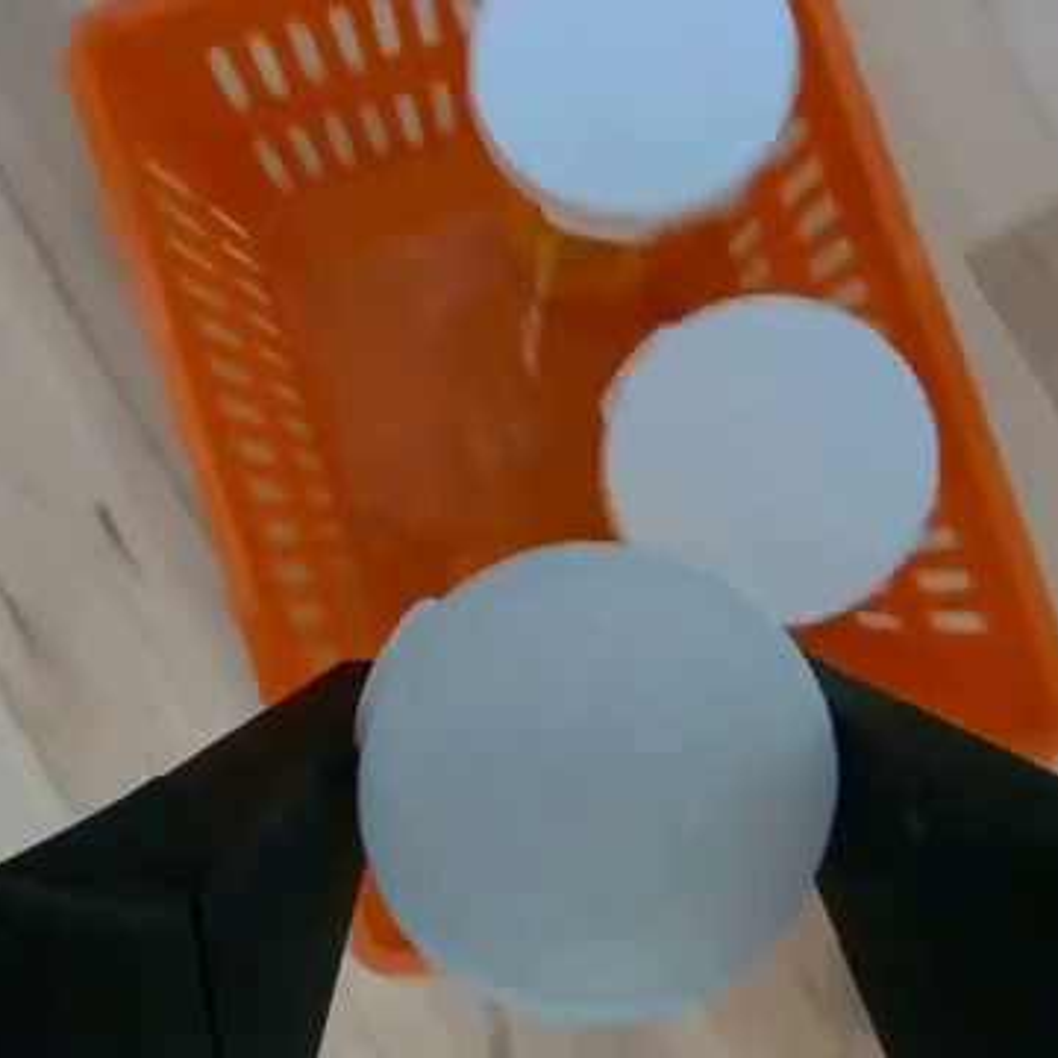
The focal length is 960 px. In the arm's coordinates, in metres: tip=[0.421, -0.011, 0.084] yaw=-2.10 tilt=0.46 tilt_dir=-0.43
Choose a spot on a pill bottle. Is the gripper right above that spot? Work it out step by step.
Pill bottle: at (589, 780)
Where the gripper would land: (589, 703)
Gap right in the picture: about -0.001 m
Gap up in the picture: about -0.005 m
Picture right, in the arm's axes = (cos(yaw), sin(yaw)) = (cos(-2.10), sin(-2.10)) = (-0.505, -0.863)
Picture up, in the arm's axes = (-sin(yaw), cos(yaw)) = (0.863, -0.505)
Move = gap right * picture right + gap up * picture up = -0.001 * (-0.505, -0.863) + (-0.005) * (0.863, -0.505) = (-0.004, 0.003) m
Target = tip + move = (0.421, -0.011) + (-0.004, 0.003) = (0.417, -0.008) m
Distance to move = sqrt((-0.004)^2 + 0.003^2) = 0.005 m
Lined up (within 0.02 m)? 0.005 < 0.02, so yes
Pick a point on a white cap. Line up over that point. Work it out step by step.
White cap: at (433, 733)
Where the gripper would land: (589, 703)
Gap right in the picture: about -0.015 m
Gap up in the picture: about -0.001 m
Picture right, in the arm's axes = (cos(yaw), sin(yaw)) = (cos(-2.10), sin(-2.10)) = (-0.505, -0.863)
Picture up, in the arm's axes = (-sin(yaw), cos(yaw)) = (0.863, -0.505)
Move = gap right * picture right + gap up * picture up = -0.015 * (-0.505, -0.863) + (-0.001) * (0.863, -0.505) = (0.007, 0.013) m
Target = tip + move = (0.421, -0.011) + (0.007, 0.013) = (0.428, 0.002) m
Distance to move = sqrt(0.007^2 + 0.013^2) = 0.015 m
Lined up before moving (within 0.02 m)? 0.015 < 0.02, so yes
